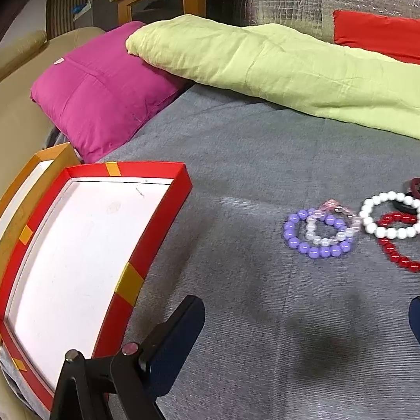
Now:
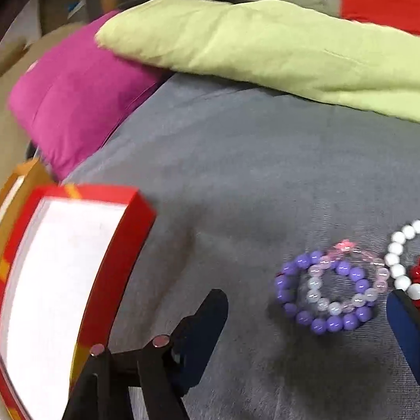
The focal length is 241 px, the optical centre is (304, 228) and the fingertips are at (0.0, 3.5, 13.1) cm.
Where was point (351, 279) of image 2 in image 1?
[336, 227]
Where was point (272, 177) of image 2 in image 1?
[277, 166]
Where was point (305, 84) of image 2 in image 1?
[302, 101]
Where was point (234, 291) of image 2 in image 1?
[252, 236]
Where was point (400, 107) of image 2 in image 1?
[377, 120]
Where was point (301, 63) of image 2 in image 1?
[300, 84]
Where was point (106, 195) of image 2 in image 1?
[149, 170]
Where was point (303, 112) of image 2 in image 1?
[299, 122]
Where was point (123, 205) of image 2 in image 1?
[167, 178]
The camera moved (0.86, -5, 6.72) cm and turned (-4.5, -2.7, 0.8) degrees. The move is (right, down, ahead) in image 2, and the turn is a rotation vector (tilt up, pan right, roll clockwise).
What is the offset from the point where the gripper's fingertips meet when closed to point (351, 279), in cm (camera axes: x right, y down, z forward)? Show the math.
In image 1: (336, 227)
Lens distortion: small
Corrected for the turn = (336, 227) rotated by (4.5, 2.7, -0.8) degrees = (348, 207)
Shift in y = 207 - 279 = -72 px
Pixels from centre = 207 - 228 = -21 px
Depth = (focal length * move down - pixels from centre * move ahead) / shift = (241 * (-5) - (-21) * 6.72) / (-72) = (-1205 - (-141.12)) / (-72) = -1063.88 / (-72) = 14.8 cm
Right of the camera = (x - centre x) * depth / focal length = (351 - 304) * 14.8 / 241 = 2.9 cm
Down from the camera = (y - centre y) * depth / focal length = (279 - 228) * 14.8 / 241 = 3.1 cm
From the fingertips = (right, down, depth) - fingertips = (2.9, 3.1, 14.8) - (0.0, 3.5, 13.1) = (2.9, -0.4, 1.7) cm
Would the fingertips close on that exact spot? no
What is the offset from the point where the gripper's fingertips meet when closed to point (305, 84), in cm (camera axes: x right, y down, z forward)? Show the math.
In image 1: (302, 101)
Lens distortion: too large to triangulate
Estimated depth ~ 25.9 cm
Right of the camera ~ 0.1 cm
Down from the camera ~ -17.8 cm
From the fingertips = (right, down, depth) - fingertips = (0.1, -17.8, 25.9) - (0.0, 3.5, 13.1) = (0.1, -21.3, 12.8) cm
Would the fingertips close on that exact spot? no
